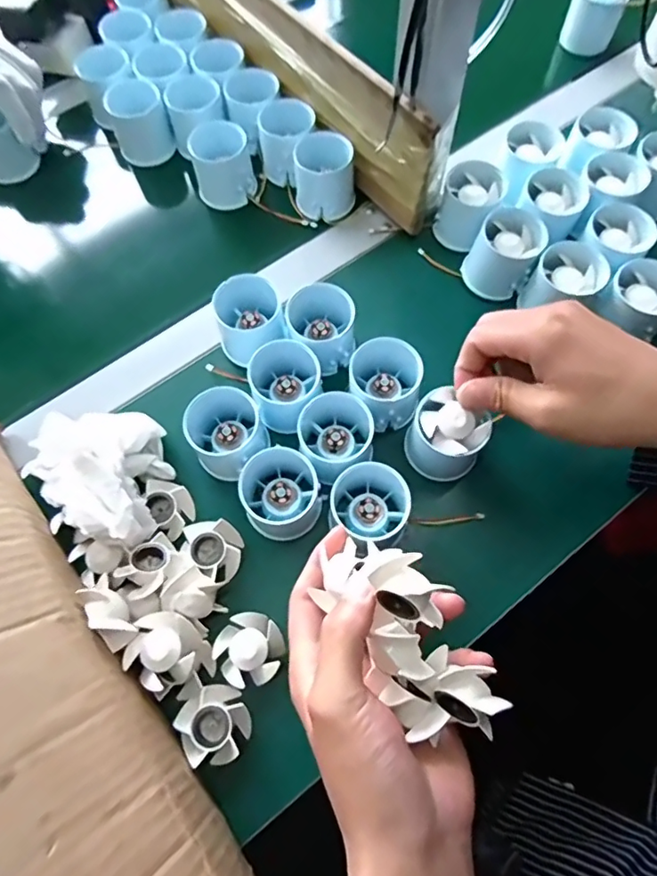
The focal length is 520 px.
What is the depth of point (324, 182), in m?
0.447
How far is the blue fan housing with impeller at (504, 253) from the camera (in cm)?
42.9
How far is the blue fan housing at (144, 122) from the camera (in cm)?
50.7
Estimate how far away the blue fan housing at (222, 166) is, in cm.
47.9
